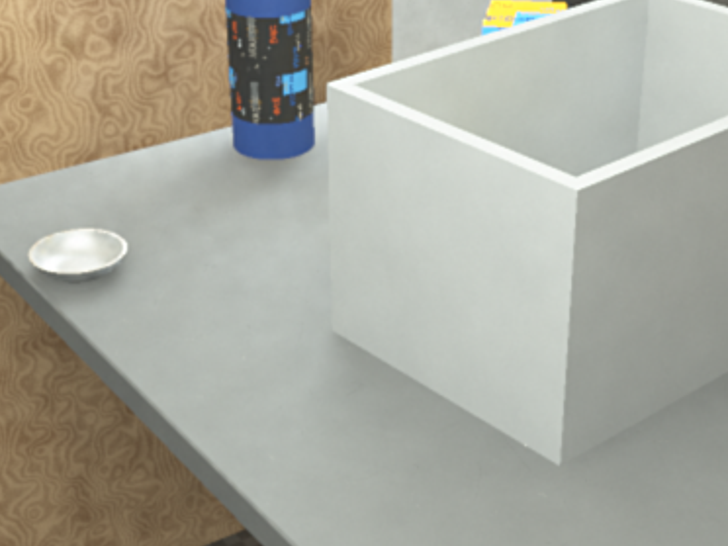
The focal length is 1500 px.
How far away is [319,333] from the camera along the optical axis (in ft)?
4.13

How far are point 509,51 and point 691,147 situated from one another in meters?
0.26

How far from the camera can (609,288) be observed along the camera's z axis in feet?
3.44

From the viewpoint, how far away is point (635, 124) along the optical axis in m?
1.42

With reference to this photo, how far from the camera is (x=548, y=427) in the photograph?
42.70 inches

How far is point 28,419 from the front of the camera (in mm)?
1812

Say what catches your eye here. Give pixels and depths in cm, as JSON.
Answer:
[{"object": "bowl", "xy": [77, 255], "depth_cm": 138.0}, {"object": "bottle", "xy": [269, 16], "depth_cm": 150.6}]

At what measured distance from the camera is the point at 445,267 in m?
1.12

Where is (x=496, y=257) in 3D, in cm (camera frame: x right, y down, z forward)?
(9.4, -1.1, 107.0)

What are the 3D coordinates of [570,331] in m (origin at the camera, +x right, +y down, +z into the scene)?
(0.143, 0.041, 1.037)

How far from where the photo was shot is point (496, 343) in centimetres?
110.1

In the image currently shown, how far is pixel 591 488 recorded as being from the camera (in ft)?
3.49

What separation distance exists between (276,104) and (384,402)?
48.4 cm

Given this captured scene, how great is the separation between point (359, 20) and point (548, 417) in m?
0.89
